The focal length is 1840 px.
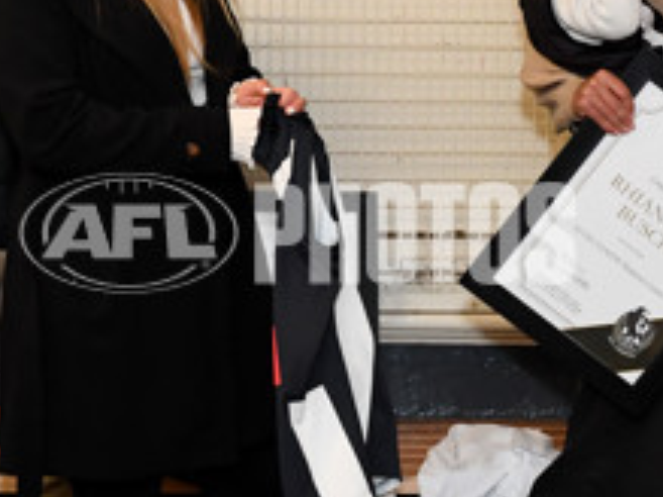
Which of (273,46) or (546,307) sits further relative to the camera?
(273,46)

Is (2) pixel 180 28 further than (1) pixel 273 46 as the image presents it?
No

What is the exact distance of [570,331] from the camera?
3076 mm

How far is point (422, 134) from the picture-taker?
12.1ft

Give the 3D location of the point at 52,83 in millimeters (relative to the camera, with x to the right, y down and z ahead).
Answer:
(-400, -237, 2631)

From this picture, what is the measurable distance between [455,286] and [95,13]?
4.20ft

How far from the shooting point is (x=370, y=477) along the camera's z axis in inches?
121

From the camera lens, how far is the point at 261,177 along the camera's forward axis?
3.24 metres

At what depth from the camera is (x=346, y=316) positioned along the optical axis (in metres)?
3.01

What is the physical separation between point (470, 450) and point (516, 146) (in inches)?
25.2

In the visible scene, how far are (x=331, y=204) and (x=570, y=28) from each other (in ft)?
1.60

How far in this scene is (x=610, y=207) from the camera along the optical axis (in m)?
3.06

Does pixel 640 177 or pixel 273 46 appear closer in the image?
pixel 640 177

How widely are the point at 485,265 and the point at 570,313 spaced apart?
16 centimetres

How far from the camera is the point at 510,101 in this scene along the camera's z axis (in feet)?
12.1

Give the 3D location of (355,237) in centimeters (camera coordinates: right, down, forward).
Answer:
(4, -2, 303)

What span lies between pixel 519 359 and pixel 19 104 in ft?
4.91

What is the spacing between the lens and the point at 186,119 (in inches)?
106

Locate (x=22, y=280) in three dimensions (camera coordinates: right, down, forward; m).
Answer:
(-0.46, 0.05, 2.73)

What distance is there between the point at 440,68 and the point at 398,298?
18.6 inches

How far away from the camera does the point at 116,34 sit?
268 centimetres
